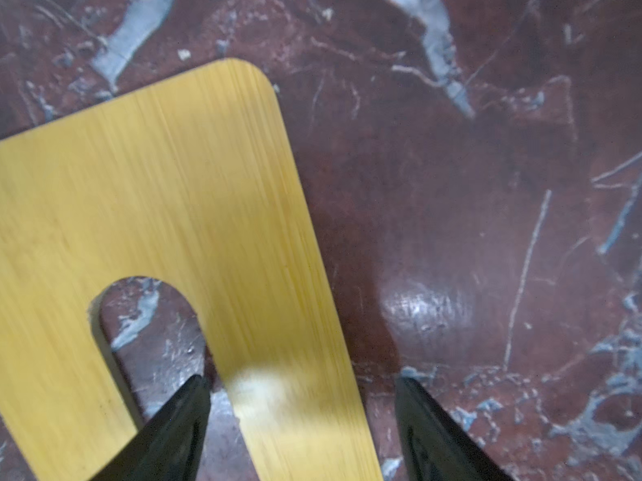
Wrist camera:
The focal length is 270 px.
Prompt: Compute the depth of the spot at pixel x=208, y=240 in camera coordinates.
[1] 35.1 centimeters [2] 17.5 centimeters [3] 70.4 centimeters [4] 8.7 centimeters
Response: 4

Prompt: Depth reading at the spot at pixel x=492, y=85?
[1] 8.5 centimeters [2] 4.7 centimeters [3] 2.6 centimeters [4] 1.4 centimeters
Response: 1

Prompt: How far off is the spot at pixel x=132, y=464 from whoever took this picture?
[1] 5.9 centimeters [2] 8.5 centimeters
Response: 1

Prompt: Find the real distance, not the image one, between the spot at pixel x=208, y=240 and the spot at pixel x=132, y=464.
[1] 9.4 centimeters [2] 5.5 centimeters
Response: 2

